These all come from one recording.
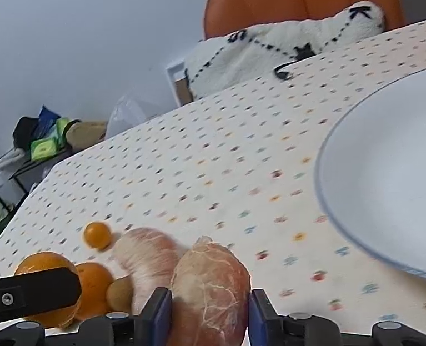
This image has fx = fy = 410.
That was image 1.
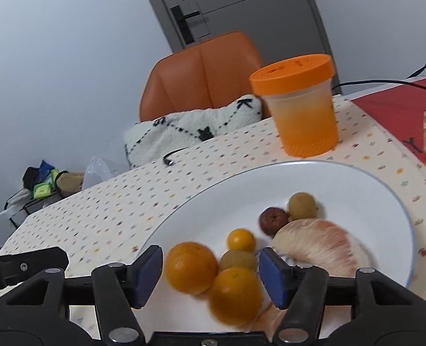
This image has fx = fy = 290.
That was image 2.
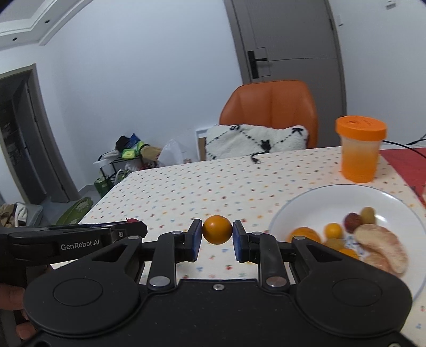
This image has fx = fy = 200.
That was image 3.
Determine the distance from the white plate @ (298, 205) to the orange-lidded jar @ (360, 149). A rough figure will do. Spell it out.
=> One hundred sixty-five millimetres
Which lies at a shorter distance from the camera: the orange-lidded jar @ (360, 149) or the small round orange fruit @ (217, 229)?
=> The small round orange fruit
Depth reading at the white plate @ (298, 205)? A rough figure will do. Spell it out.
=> Two hundred fifty-five millimetres
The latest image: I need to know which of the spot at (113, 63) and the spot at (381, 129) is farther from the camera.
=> The spot at (113, 63)
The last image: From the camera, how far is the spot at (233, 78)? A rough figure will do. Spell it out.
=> One thousand five hundred twenty millimetres
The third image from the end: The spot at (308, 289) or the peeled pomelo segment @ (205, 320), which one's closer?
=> The peeled pomelo segment @ (205, 320)
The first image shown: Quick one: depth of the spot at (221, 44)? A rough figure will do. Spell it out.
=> Nine hundred two millimetres
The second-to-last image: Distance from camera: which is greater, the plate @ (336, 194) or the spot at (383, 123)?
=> The spot at (383, 123)
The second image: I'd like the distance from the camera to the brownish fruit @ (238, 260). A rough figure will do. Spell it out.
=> Two hundred three millimetres
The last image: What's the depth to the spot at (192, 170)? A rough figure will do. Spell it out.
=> Five hundred nineteen millimetres
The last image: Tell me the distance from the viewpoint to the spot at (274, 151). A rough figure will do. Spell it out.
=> Seven hundred ninety-one millimetres
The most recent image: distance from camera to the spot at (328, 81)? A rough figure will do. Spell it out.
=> One thousand three hundred fifty-eight millimetres
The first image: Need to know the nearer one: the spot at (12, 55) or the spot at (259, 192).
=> The spot at (259, 192)
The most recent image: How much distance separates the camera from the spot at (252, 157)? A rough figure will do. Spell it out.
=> Four hundred ninety-three millimetres
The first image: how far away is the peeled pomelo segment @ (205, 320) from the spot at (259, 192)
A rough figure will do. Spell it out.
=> Two hundred six millimetres
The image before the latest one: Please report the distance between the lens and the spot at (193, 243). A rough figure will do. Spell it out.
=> Two hundred eighteen millimetres
